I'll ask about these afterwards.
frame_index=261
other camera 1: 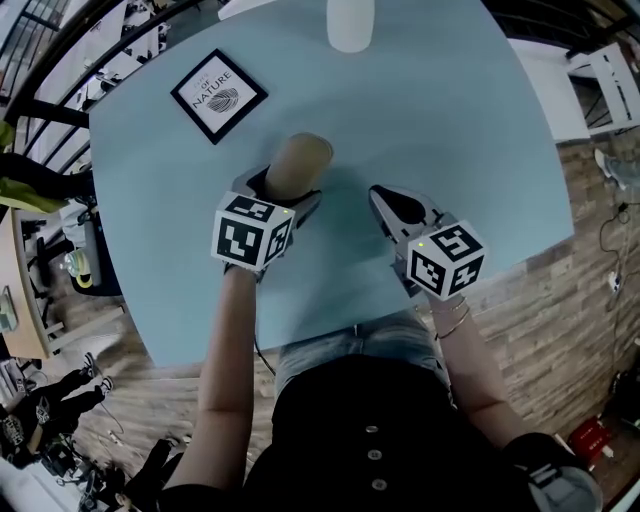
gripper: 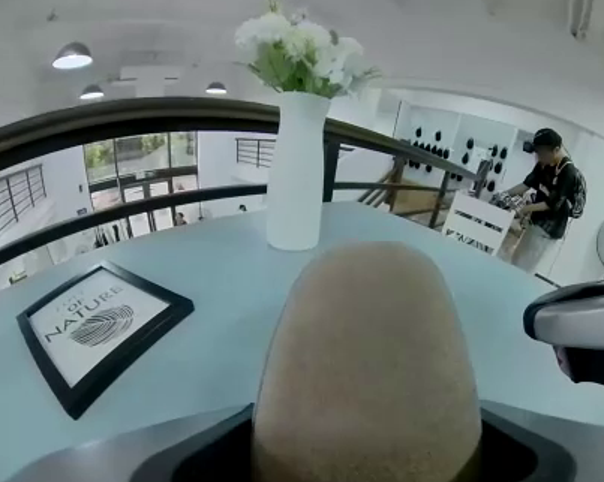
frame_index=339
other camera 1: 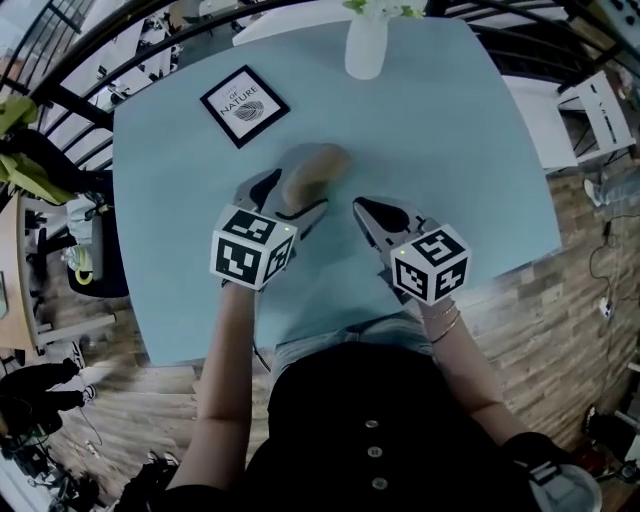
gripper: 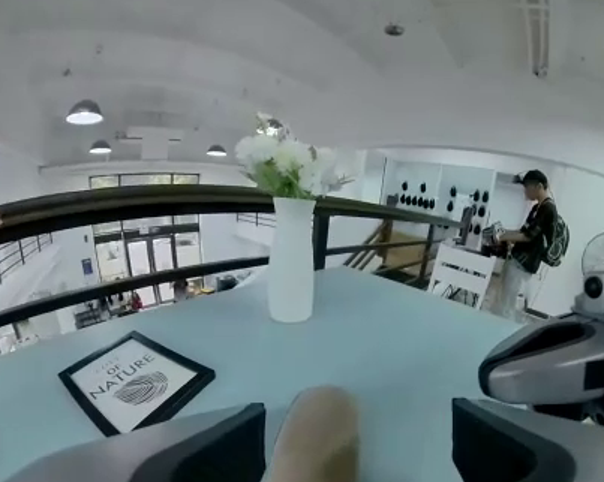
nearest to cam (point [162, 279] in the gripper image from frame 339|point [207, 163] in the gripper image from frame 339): point [162, 279] in the gripper image from frame 339
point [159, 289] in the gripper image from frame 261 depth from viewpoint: 25.0 centimeters
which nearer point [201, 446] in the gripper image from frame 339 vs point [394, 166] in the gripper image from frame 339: point [201, 446] in the gripper image from frame 339
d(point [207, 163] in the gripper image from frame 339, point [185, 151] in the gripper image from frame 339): 72.3 centimeters
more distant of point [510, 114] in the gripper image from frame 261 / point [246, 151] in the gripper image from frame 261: point [246, 151] in the gripper image from frame 261
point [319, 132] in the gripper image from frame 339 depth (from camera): 463.1 centimeters
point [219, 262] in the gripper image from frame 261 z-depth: 33.5 centimeters
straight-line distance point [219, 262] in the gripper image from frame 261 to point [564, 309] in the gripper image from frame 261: 37.9 centimeters
